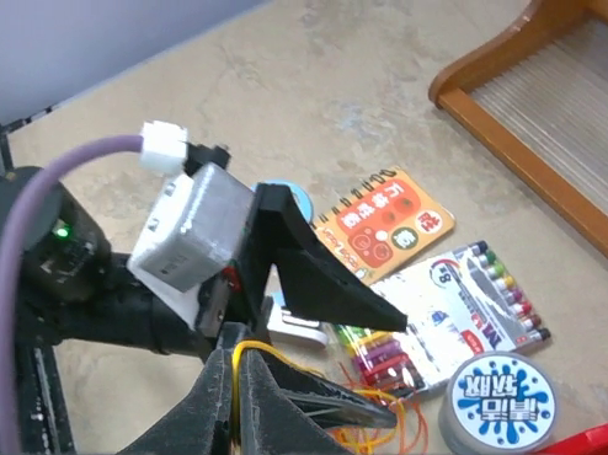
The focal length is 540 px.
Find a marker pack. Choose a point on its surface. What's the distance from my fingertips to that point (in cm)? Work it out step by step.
Where the fingertips would meet: pixel (235, 358), depth ≈ 15.0 cm
Marker pack: pixel (458, 294), depth ≈ 41.7 cm
Forward = object depth − fingertip depth = 41.7 − 15.0 = 26.7 cm
Right of the fingertips ≈ 17.1 cm
Down from the fingertips ≈ -2.3 cm
Distance = √(forward² + right² + down²) = √(26.7² + 17.1² + (-2.3)²) = 31.8 cm
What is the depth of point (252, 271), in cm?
27.4
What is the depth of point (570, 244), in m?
0.426
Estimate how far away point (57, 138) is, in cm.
63.2
